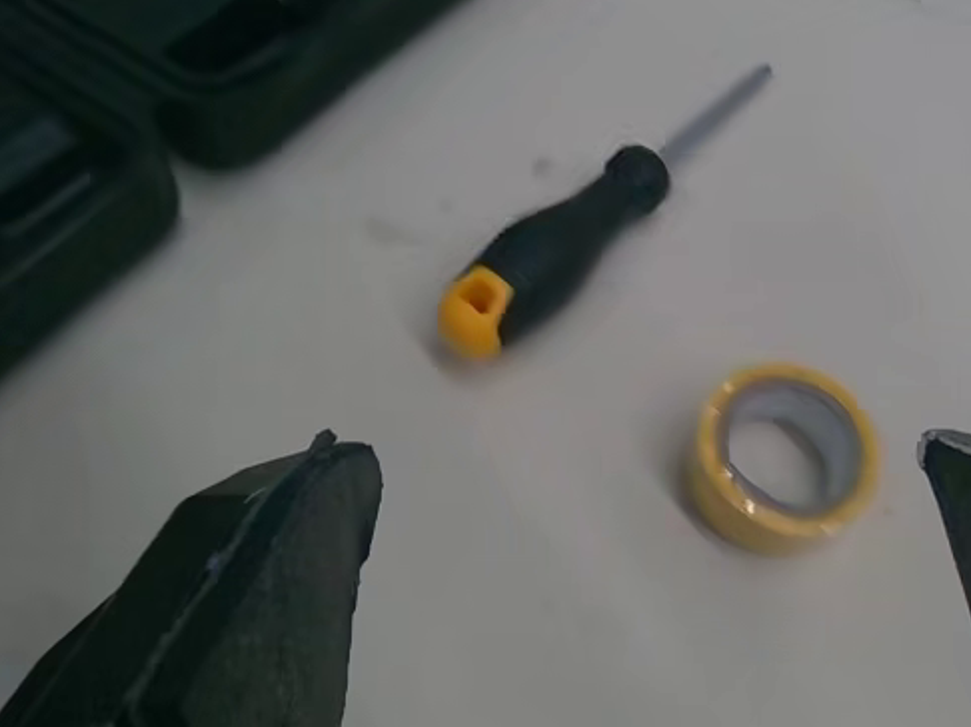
the tape roll width (real): 2 inches
the screwdriver handle width (real): 1 inch
lens-to-tape roll distance: 8 inches
